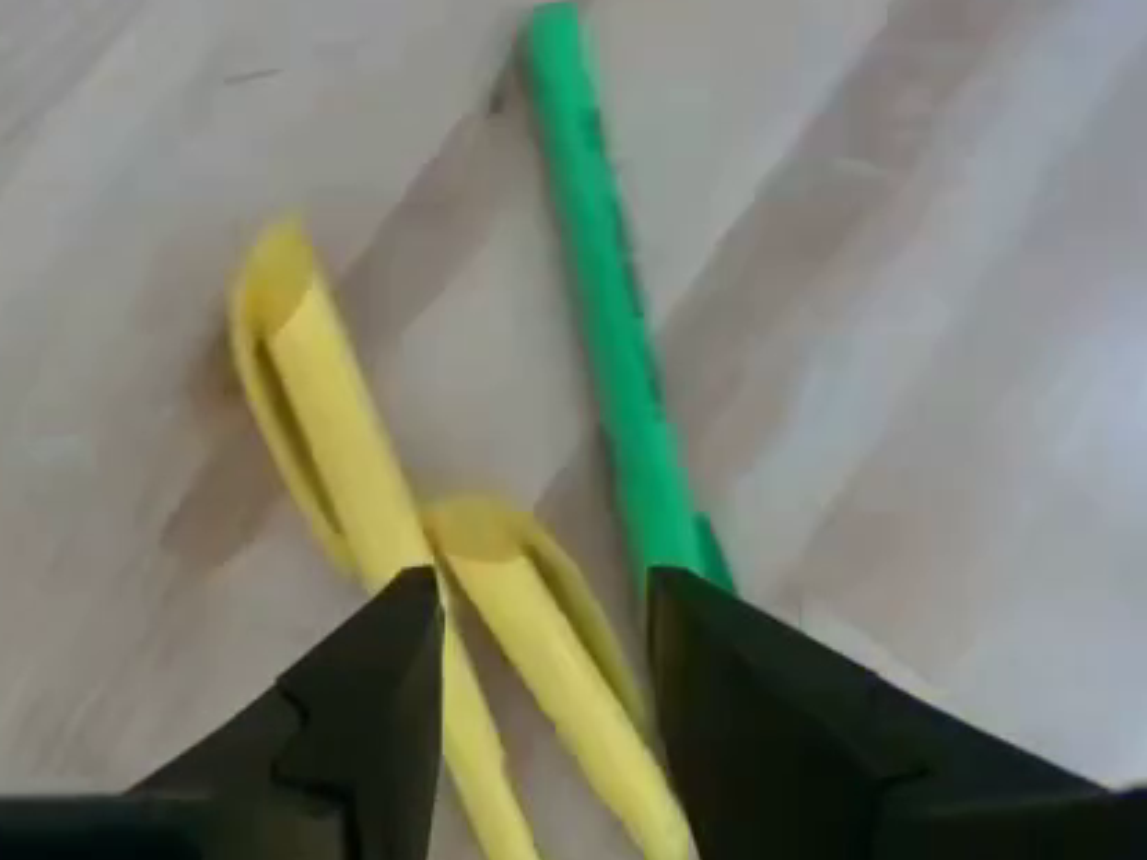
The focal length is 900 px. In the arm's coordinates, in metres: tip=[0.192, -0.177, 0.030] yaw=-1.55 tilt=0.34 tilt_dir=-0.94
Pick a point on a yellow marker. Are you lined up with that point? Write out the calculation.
Yellow marker: pixel (520, 582)
Going straight down, the gripper lands at: (445, 524)
Offset right in the picture ≈ 0.011 m
Offset up in the picture ≈ -0.009 m
Picture right, in the arm's axes = (cos(yaw), sin(yaw)) = (cos(-1.55), sin(-1.55)) = (0.021, -1.000)
Picture up, in the arm's axes = (-sin(yaw), cos(yaw)) = (1.000, 0.021)
Move = offset right × picture right + offset up × picture up = 0.011 × (0.021, -1.000) + (-0.009) × (1.000, 0.021) = (-0.009, -0.011) m
Target = tip + move = (0.192, -0.177) + (-0.009, -0.011) = (0.183, -0.188) m
Distance to move = √((-0.009)² + (-0.011)²) = 0.014 m
Lined up (within 0.02 m)? 0.014 < 0.02, so yes
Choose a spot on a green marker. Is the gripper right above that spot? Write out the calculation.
Green marker: pixel (670, 532)
Going straight down, the gripper lands at: (445, 524)
Offset right in the picture ≈ 0.039 m
Offset up in the picture ≈ -0.003 m
Picture right, in the arm's axes = (cos(yaw), sin(yaw)) = (cos(-1.55), sin(-1.55)) = (0.021, -1.000)
Picture up, in the arm's axes = (-sin(yaw), cos(yaw)) = (1.000, 0.021)
Move = offset right × picture right + offset up × picture up = 0.039 × (0.021, -1.000) + (-0.003) × (1.000, 0.021) = (-0.002, -0.039) m
Target = tip + move = (0.192, -0.177) + (-0.002, -0.039) = (0.190, -0.216) m
Distance to move = √((-0.002)² + (-0.039)²) = 0.039 m
Lined up (within 0.02 m)? 0.039 ≥ 0.02, so no
